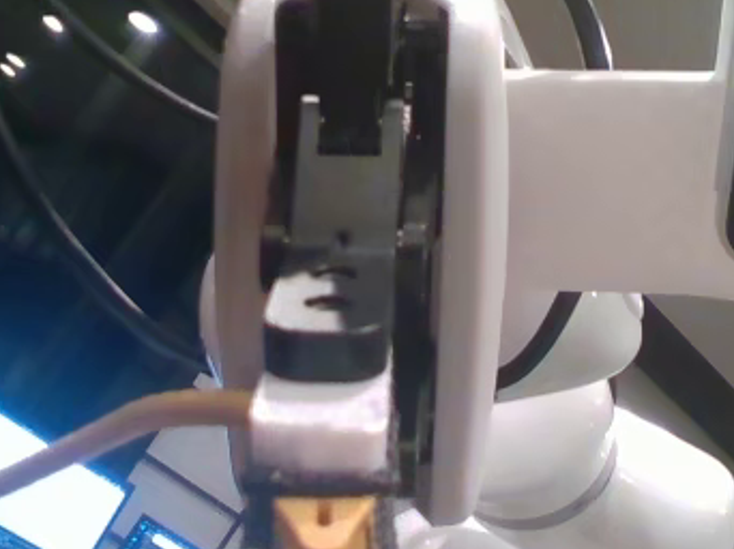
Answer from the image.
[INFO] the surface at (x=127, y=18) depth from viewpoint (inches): 100.1
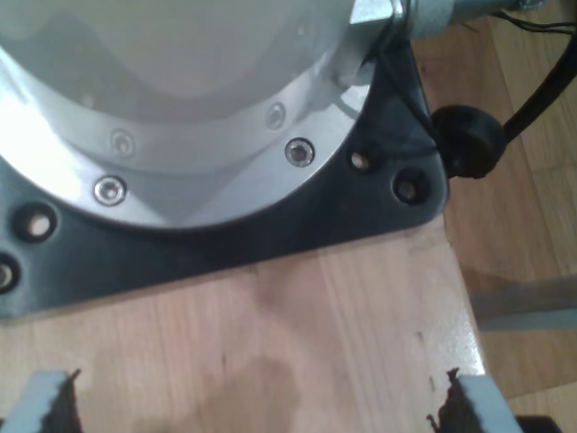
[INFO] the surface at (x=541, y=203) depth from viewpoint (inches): 43.3
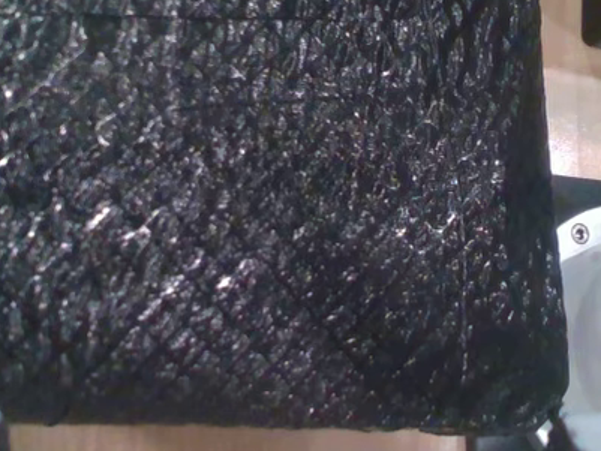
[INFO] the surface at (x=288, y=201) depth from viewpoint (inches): 9.9
